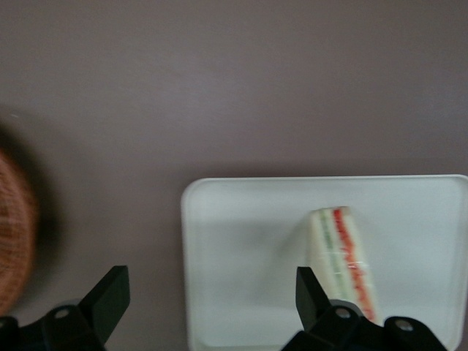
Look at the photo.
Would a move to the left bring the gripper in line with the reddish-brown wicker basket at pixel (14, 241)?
yep
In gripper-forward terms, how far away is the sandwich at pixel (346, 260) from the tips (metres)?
0.124 metres
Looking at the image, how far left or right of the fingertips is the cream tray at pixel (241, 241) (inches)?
right: 0.8 inches
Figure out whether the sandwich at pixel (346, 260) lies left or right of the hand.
right
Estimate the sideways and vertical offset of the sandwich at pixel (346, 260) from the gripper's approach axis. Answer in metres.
right: 0.129 metres / down: 0.054 metres
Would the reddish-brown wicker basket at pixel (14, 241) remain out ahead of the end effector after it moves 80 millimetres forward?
yep
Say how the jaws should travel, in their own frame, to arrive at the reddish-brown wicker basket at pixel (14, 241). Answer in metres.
left: 0.263 metres / down: 0.056 metres / forward: 0.183 metres
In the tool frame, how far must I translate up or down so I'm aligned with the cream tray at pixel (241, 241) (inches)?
down: 2.5 inches
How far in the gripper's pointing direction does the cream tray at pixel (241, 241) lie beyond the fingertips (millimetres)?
200 millimetres
